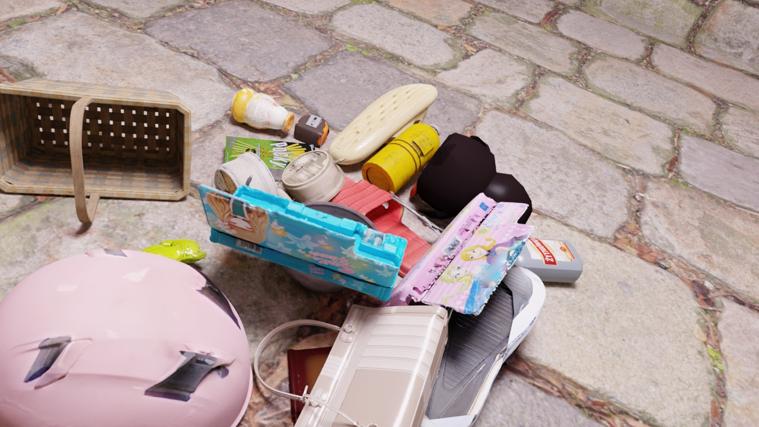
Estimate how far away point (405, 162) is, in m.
0.892
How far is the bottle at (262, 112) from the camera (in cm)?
96.8
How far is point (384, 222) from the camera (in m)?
0.791
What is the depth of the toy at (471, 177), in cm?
86.8
